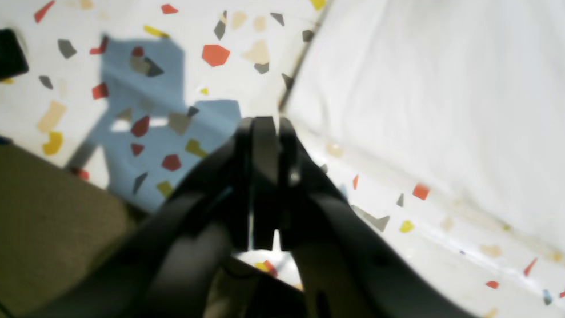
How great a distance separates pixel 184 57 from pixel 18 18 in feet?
0.279

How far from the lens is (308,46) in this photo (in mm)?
177

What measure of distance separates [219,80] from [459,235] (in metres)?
0.167

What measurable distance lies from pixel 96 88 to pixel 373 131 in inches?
6.03

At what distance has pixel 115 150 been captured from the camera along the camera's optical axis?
15.7cm

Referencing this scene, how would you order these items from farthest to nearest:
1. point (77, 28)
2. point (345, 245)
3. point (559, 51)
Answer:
point (559, 51) > point (77, 28) > point (345, 245)

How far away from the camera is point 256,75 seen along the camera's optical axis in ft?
0.562

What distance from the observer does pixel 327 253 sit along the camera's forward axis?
0.245 ft

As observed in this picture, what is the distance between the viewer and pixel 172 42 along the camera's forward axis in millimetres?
163

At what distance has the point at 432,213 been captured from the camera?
18.9 cm

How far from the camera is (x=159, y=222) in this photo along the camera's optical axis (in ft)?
0.234

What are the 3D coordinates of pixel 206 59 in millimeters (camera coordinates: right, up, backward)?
(-41, 54, -166)

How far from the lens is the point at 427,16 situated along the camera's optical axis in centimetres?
19.2

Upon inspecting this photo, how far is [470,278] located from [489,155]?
0.248 ft

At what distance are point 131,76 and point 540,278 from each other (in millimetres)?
272

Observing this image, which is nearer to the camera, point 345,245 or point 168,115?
point 345,245

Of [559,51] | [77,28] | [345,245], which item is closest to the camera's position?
[345,245]

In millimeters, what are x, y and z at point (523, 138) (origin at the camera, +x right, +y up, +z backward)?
(150, 13, -201)

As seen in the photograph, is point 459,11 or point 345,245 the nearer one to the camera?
point 345,245

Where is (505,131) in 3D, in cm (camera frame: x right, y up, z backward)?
(13.8, 1.7, -19.9)

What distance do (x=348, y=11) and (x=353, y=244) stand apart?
15.6 centimetres

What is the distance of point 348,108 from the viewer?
0.181 meters

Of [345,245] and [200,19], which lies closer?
[345,245]
